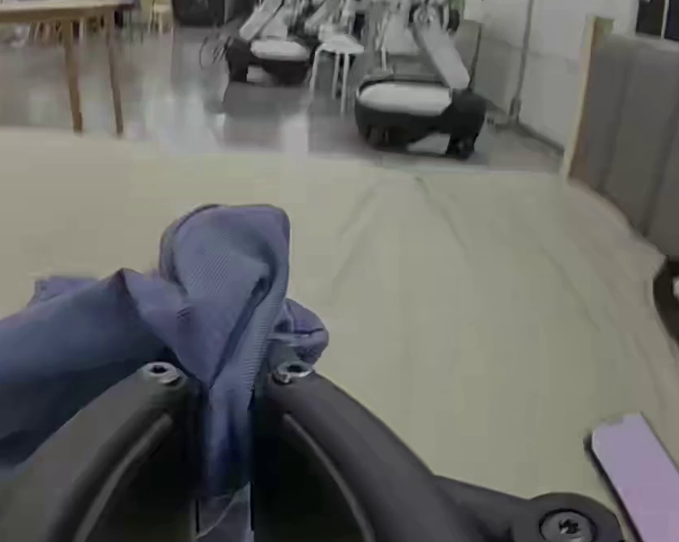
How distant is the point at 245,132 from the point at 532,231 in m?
2.124

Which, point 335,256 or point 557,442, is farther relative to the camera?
point 335,256

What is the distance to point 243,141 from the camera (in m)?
2.395

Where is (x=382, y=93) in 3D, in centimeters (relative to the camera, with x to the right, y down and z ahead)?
(24.8, -91.2, 229.4)

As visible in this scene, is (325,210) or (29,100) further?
(29,100)

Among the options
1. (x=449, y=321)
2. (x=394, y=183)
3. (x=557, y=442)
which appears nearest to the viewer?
(x=557, y=442)

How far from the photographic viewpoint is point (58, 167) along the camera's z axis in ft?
2.445

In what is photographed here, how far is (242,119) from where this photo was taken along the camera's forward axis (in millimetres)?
2732

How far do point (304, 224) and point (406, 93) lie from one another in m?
1.816

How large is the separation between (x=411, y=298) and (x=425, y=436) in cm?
20.4

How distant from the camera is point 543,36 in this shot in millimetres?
2635

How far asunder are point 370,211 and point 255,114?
7.780 feet

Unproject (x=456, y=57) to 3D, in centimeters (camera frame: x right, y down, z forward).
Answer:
(67.4, -108.9, 225.4)

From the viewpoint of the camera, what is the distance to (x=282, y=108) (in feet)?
9.964

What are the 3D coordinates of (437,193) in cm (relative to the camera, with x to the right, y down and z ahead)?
(18.7, -13.8, 85.9)

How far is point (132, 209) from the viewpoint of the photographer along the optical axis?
657mm

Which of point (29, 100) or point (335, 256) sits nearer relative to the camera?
point (335, 256)

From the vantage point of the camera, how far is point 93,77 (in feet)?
11.738

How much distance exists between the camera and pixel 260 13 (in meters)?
3.225

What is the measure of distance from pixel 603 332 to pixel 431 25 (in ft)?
6.911

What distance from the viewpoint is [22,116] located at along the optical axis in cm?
246.3

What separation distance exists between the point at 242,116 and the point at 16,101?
1.873 meters

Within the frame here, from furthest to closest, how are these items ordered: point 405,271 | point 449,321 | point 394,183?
point 394,183, point 405,271, point 449,321
